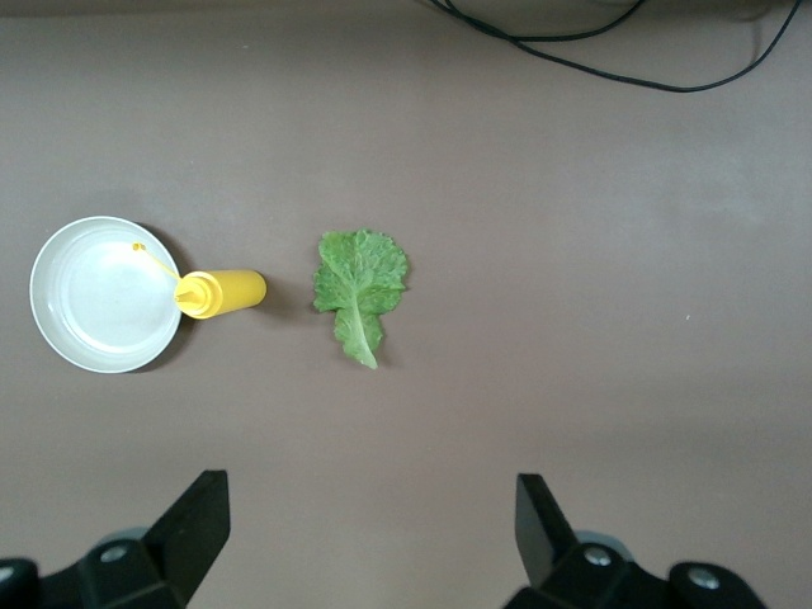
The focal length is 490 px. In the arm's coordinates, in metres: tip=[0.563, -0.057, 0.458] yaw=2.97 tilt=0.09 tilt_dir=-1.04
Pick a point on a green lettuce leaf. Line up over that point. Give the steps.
Green lettuce leaf: pixel (359, 275)
Going straight down, the gripper lands at: (419, 337)
Error right in the picture ≈ -0.071 m
Error up in the picture ≈ 0.078 m
Picture right, in the arm's axes = (cos(yaw), sin(yaw)) = (cos(2.97), sin(2.97)) = (-0.985, 0.171)
Picture up, in the arm's axes = (-sin(yaw), cos(yaw)) = (-0.171, -0.985)
Move = error right · picture right + error up · picture up = -0.071 · (-0.985, 0.171) + 0.078 · (-0.171, -0.985) = (0.057, -0.089) m
Goal = tip + move = (0.563, -0.057) + (0.057, -0.089) = (0.620, -0.146) m
Distance to move = √(0.057² + (-0.089)²) = 0.106 m
Already lined up (within 0.02 m)? 0.106 ≥ 0.02, so no
